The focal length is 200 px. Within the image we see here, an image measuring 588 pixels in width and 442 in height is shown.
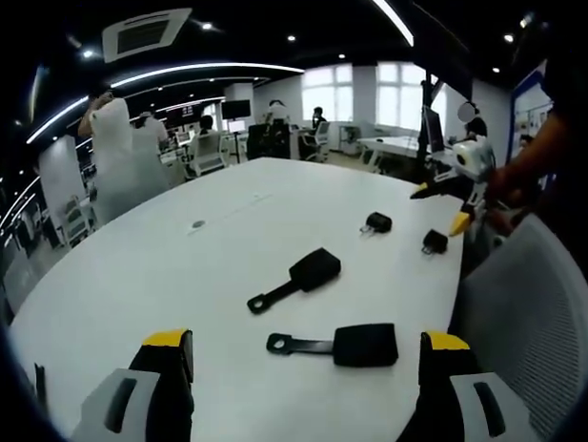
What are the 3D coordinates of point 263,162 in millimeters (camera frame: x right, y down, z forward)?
(-168, -319, 1067)

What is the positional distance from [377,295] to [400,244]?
0.490 ft

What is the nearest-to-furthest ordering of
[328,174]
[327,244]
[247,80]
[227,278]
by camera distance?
[227,278] → [327,244] → [328,174] → [247,80]

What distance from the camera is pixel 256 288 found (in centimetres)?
30.3

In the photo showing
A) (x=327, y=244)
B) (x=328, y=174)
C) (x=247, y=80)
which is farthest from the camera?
(x=247, y=80)

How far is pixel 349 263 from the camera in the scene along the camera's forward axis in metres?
0.34

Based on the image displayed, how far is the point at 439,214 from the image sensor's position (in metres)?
0.47

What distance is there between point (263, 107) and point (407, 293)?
24.160 feet

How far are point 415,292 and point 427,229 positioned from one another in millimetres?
216

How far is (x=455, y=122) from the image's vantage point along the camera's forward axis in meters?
2.84

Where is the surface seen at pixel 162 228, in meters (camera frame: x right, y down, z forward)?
(-0.382, 0.016, 0.496)

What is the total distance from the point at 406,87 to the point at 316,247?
5068 mm

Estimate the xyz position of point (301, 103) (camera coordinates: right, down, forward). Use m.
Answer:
(0.190, -3.571, 5.392)

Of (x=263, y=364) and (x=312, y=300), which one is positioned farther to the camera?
(x=312, y=300)

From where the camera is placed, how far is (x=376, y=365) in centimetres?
17.3

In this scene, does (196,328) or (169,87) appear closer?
(196,328)

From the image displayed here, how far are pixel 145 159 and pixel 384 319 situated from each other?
1.25 m

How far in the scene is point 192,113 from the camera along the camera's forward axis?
563.6cm

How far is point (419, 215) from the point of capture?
471mm

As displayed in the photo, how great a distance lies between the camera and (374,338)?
188 mm

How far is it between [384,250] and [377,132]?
4.86 meters

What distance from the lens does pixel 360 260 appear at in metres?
0.34

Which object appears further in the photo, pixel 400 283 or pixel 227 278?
pixel 227 278
